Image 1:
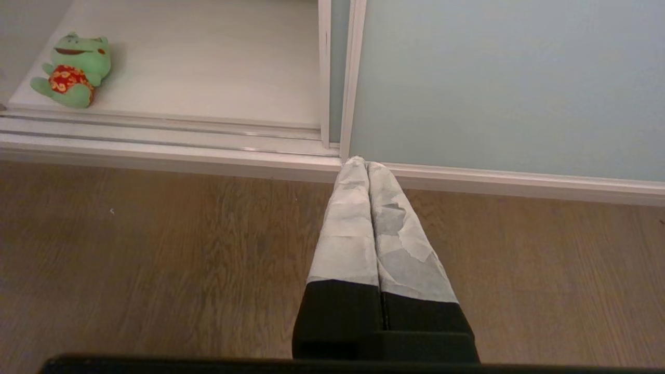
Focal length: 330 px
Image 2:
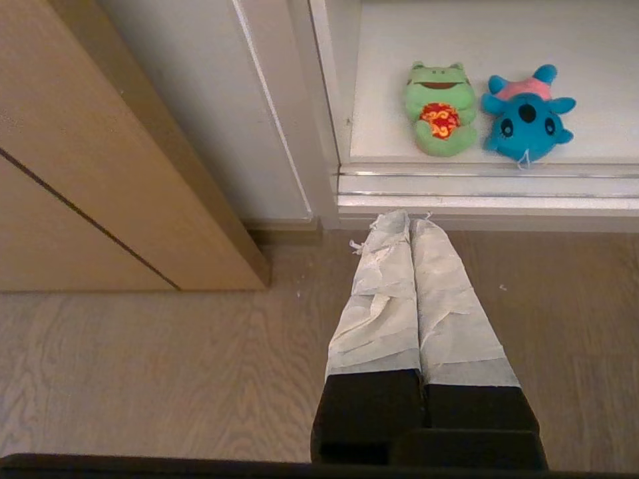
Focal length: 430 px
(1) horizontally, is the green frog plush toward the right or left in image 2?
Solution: right
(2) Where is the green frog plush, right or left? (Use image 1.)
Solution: left
